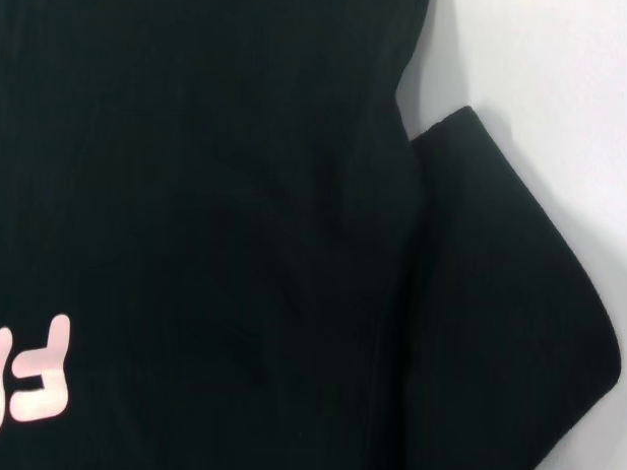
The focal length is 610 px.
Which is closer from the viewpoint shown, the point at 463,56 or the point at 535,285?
the point at 535,285

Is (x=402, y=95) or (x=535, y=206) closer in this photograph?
(x=535, y=206)

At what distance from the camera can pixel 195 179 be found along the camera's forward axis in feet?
0.932

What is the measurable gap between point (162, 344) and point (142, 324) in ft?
0.049

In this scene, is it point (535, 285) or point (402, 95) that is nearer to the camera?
point (535, 285)

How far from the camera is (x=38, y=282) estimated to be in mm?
307

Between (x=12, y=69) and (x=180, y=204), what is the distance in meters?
0.169

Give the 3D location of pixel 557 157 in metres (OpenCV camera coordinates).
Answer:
(0.086, -0.027, 0.217)

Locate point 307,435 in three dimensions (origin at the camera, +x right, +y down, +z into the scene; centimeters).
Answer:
(-0.2, 7.3, 22.3)

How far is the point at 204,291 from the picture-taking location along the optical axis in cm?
26.3

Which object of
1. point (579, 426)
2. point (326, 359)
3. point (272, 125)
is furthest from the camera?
point (272, 125)

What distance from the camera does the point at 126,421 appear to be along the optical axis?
0.260 meters

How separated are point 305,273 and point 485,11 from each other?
0.126 meters

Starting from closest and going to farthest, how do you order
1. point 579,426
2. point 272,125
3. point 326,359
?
point 579,426 < point 326,359 < point 272,125

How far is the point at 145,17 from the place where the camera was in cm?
33.3

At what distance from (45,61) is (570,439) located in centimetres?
33.1

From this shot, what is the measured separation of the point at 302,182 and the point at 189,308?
7.2cm

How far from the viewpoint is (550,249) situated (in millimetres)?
207

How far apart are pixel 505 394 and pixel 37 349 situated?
214mm

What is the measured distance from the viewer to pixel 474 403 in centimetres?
20.3

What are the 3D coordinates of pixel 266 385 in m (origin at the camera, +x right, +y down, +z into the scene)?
(-0.018, 0.058, 0.237)

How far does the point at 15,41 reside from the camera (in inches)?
14.90

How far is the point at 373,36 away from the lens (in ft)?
0.869
